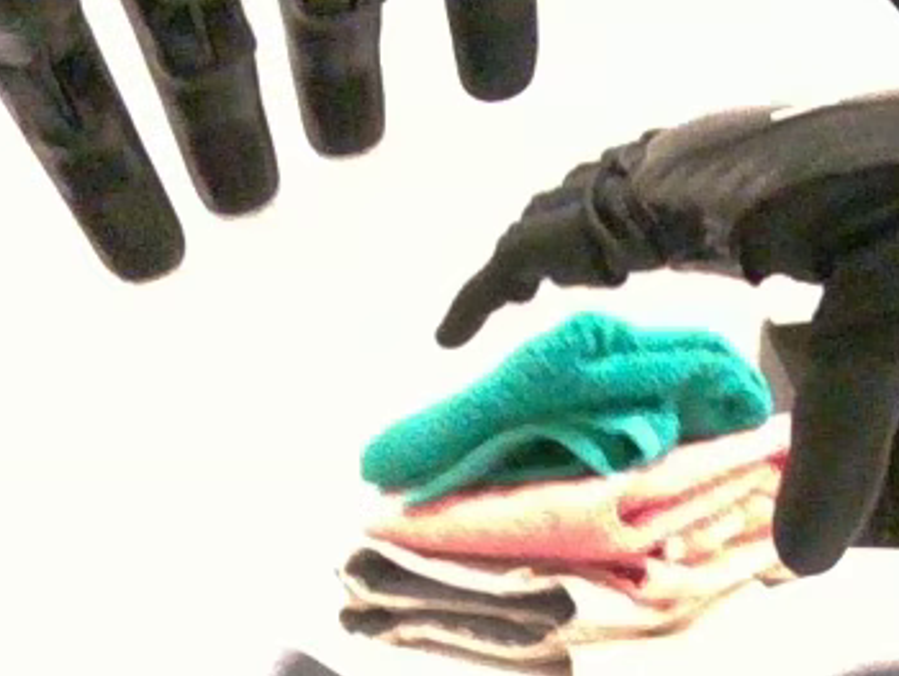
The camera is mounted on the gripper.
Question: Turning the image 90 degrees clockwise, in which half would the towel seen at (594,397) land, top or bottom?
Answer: bottom

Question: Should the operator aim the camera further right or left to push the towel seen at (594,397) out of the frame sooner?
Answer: left

